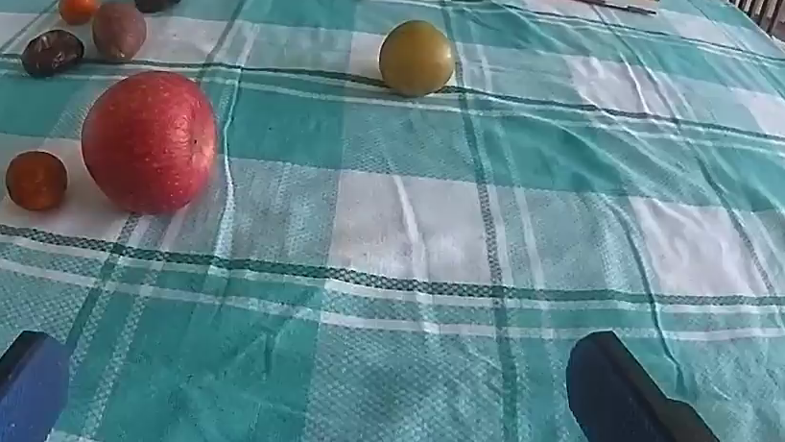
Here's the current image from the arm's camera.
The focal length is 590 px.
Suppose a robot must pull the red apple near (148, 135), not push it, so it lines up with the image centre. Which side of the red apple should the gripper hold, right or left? right
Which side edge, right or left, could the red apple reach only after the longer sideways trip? right
